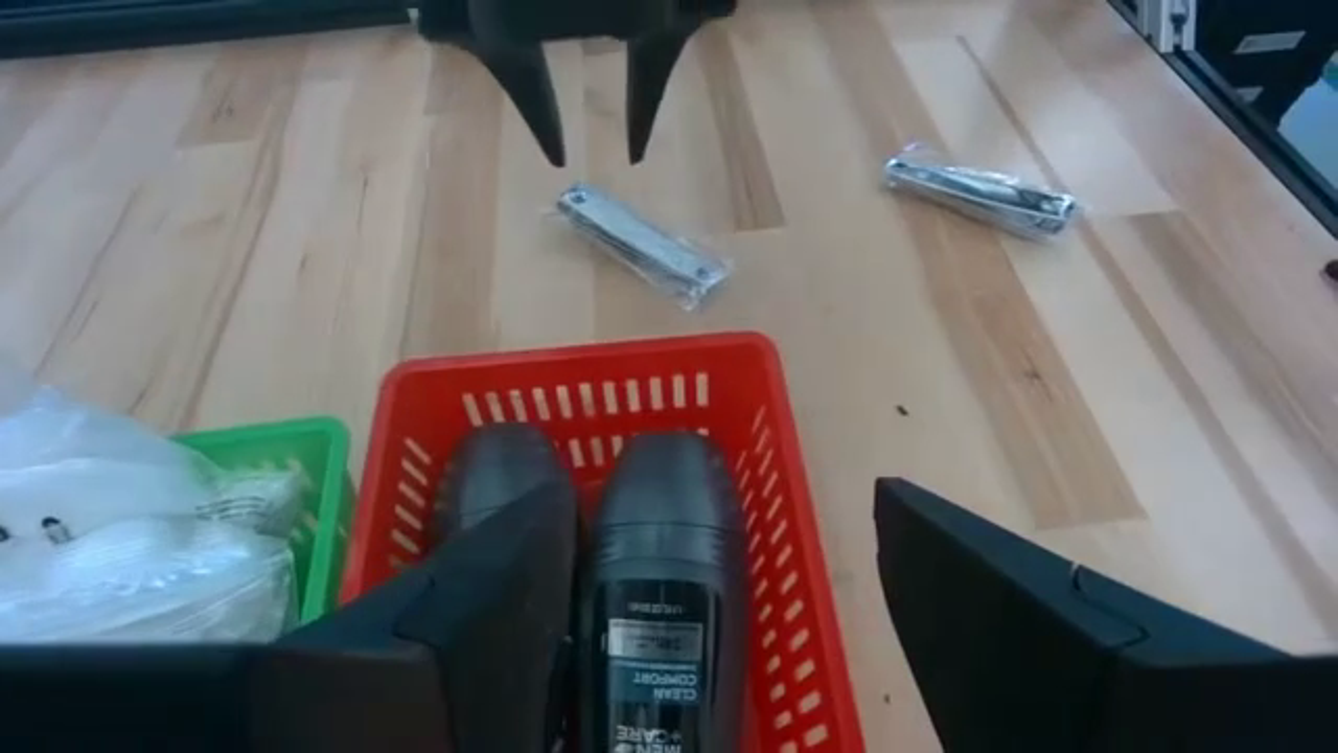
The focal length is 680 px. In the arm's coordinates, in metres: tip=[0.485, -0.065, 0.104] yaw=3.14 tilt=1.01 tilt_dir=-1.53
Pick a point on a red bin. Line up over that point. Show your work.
Red bin: pixel (745, 408)
Spot straight below the gripper: (735, 645)
Offset right in the image ≈ 0.007 m
Offset up in the image ≈ 0.065 m
Image right, in the arm's axes = (cos(yaw), sin(yaw)) = (cos(3.14), sin(3.14)) = (-1.000, 0.002)
Image up, in the arm's axes = (-sin(yaw), cos(yaw)) = (-0.002, -1.000)
Move = offset right · image right + offset up · image up = 0.007 · (-1.000, 0.002) + 0.065 · (-0.002, -1.000) = (-0.007, -0.065) m
Target = tip + move = (0.485, -0.065) + (-0.007, -0.065) = (0.478, -0.130) m
Length of the move = √((-0.007)² + (-0.065)²) = 0.065 m
Lined up already (within 0.02 m)? 0.065 ≥ 0.02, so no
